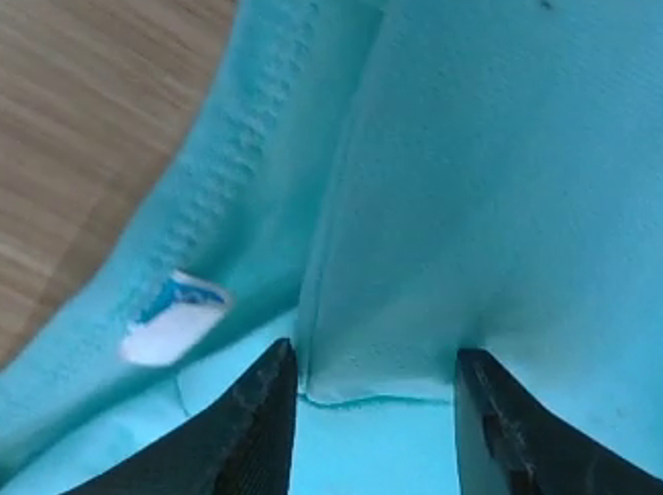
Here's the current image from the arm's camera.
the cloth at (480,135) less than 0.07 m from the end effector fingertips Yes.
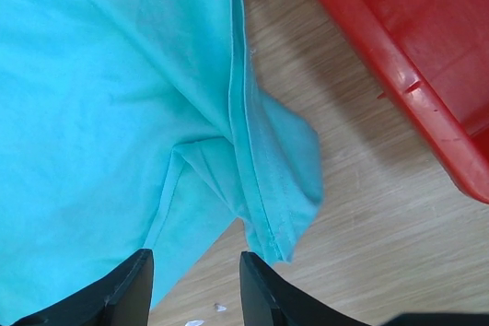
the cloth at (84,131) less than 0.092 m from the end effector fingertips No.
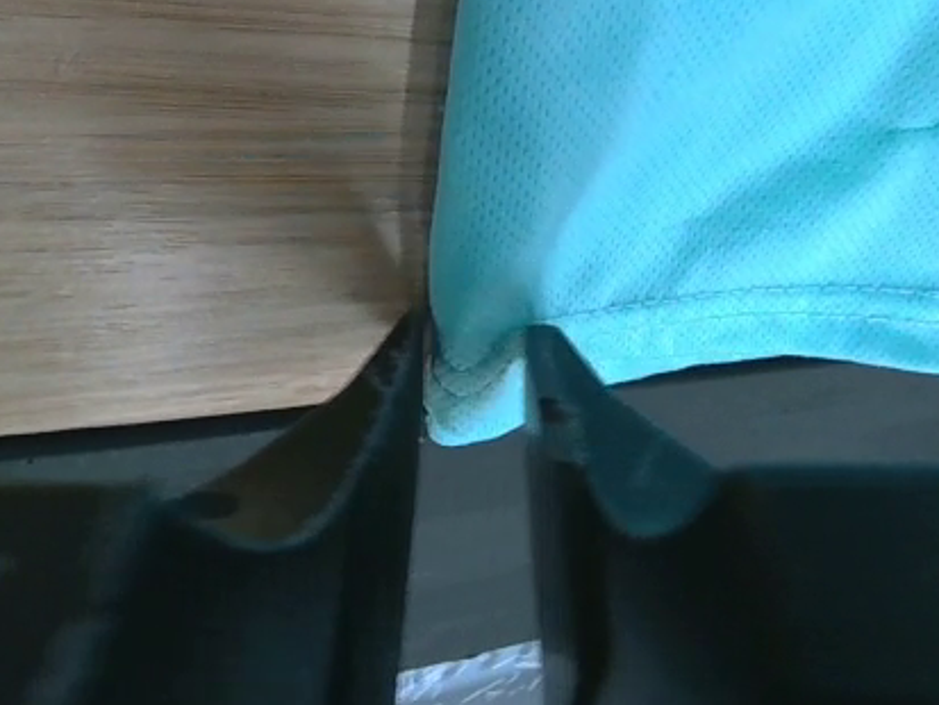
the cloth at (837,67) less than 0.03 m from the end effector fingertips No.
